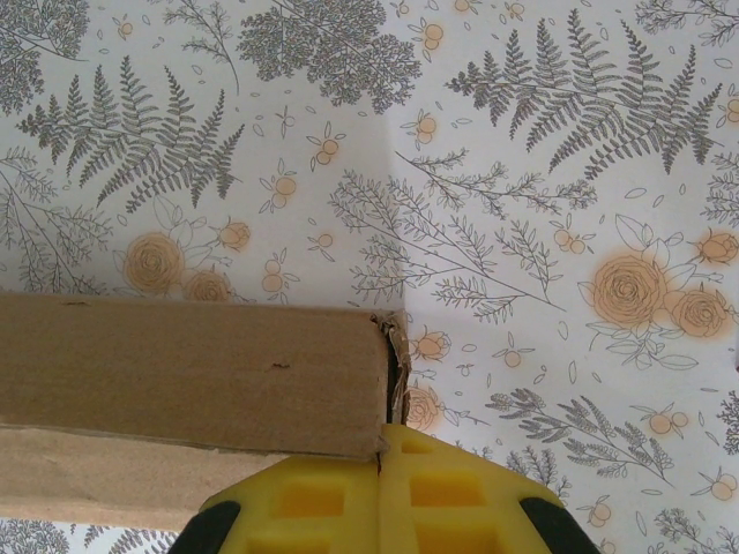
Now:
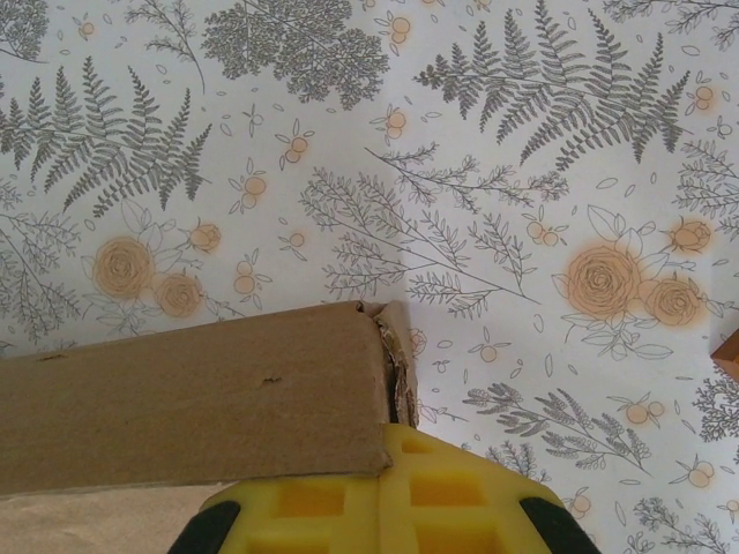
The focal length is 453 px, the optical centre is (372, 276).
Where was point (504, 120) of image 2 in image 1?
[533, 128]
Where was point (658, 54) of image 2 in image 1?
[690, 66]
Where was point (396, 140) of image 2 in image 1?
[426, 145]
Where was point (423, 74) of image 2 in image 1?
[454, 80]
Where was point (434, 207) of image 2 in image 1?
[462, 212]
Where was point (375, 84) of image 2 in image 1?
[407, 89]
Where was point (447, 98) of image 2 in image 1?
[478, 105]
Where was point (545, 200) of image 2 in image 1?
[573, 208]
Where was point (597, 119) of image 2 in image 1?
[627, 129]
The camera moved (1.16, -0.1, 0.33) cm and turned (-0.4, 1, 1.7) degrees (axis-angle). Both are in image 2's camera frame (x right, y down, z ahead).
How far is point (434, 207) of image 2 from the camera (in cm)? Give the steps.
Match in image 1: (462, 212)
Lens distortion: small
Corrected for the turn = (462, 212) rotated by (0.4, -1, -1.7) degrees = (452, 206)
Disparity in x = 452 - 434 = 18 px
Pixels from centre = 452 - 372 = 80 px
Depth = (focal length * move right - pixels from centre * move ahead) / disparity = (453 * 1.16 - 80 * 0.33) / 18 = (525.48 - 26.4) / 18 = 499.08 / 18 = 27.7 cm
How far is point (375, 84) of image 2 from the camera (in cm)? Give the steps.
Match in image 1: (407, 89)
Lens distortion: small
Corrected for the turn = (407, 89) rotated by (0.4, -1, -1.7) degrees = (394, 85)
Disparity in x = 394 - 375 = 19 px
Pixels from centre = 394 - 372 = 22 px
Depth = (focal length * move right - pixels from centre * move ahead) / disparity = (453 * 1.16 - 22 * 0.33) / 19 = (525.48 - 7.26) / 19 = 518.22 / 19 = 27.3 cm
